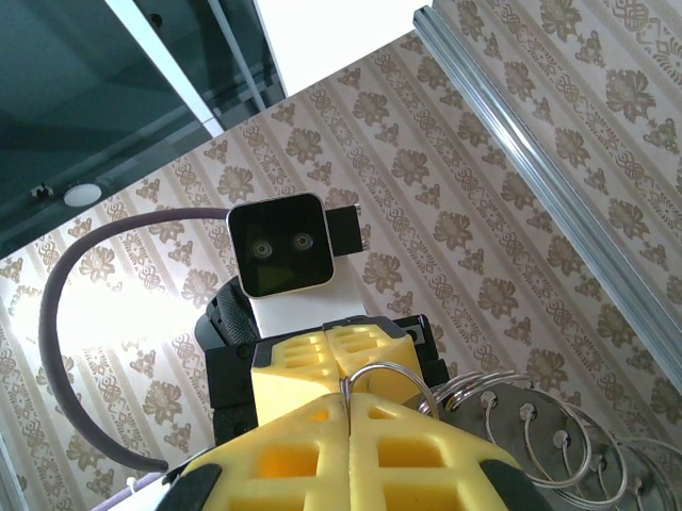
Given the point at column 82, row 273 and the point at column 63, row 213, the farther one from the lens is the point at column 63, row 213.
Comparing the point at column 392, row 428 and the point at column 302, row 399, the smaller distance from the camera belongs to the point at column 392, row 428.
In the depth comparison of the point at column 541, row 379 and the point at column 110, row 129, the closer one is the point at column 541, row 379.
